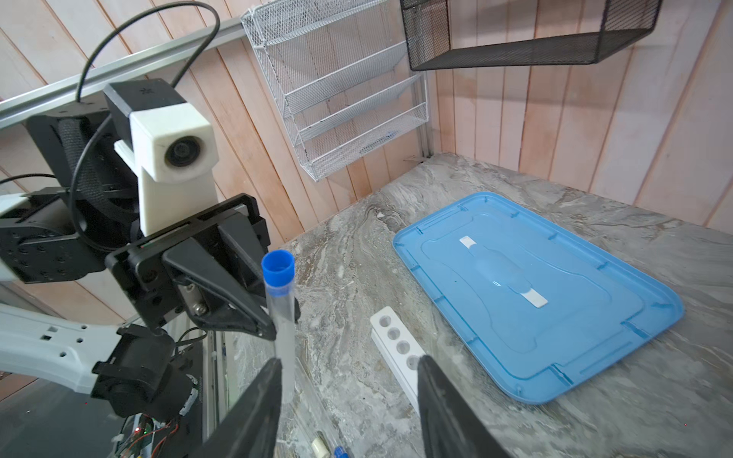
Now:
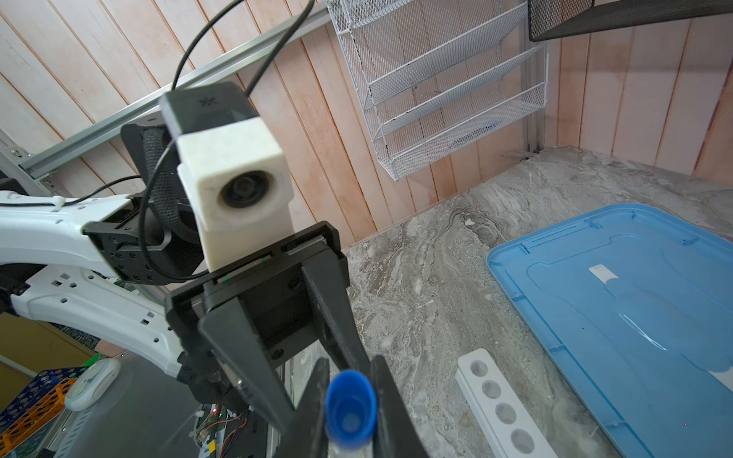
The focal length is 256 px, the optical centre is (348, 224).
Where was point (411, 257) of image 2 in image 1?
[335, 248]
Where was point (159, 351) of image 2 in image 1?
[67, 366]
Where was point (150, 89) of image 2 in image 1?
[33, 84]
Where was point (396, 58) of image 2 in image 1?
[309, 74]
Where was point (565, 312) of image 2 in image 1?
[445, 272]
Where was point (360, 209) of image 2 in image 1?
[286, 211]
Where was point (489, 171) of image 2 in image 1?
[396, 173]
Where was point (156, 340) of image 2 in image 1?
[62, 354]
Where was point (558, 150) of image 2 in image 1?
[442, 156]
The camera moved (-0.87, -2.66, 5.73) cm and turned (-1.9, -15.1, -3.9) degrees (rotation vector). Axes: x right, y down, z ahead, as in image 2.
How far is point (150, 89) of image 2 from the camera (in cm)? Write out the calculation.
Match in image 1: (33, 84)
Lens distortion: small, but non-square pixels can throw off triangulation
Estimated depth ≈ 48.1 cm
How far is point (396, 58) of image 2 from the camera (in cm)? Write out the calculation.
Match in image 1: (309, 74)
Lens distortion: small, but non-square pixels can throw off triangulation
Estimated depth ≈ 53.0 cm
